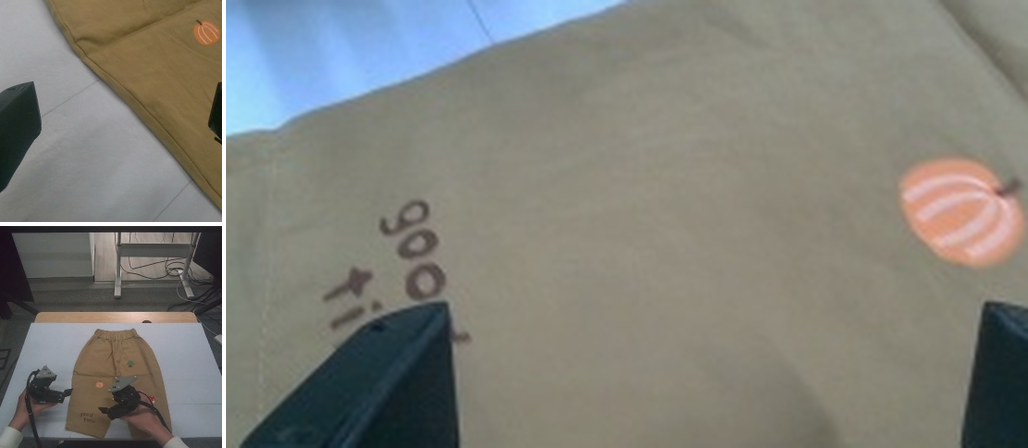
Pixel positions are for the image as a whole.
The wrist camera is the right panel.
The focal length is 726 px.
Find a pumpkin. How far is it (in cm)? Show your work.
Pixel: (960, 211)
Edges: (919, 166), (1005, 253)
Size in pixels = sqrt((1005 - 919)**2 + (253 - 166)**2) = 122 px
Actual size ~ 2.8 cm
Depth = focal length * actual size / size in pixels = 726 * 2.8 / 122 = 16.7 cm
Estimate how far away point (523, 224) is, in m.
0.170
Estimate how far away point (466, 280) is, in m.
0.163
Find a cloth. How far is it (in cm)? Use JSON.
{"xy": [690, 240], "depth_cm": 16.5}
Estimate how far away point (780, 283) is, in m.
0.158
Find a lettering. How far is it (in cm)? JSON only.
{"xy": [430, 283], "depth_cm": 16.3}
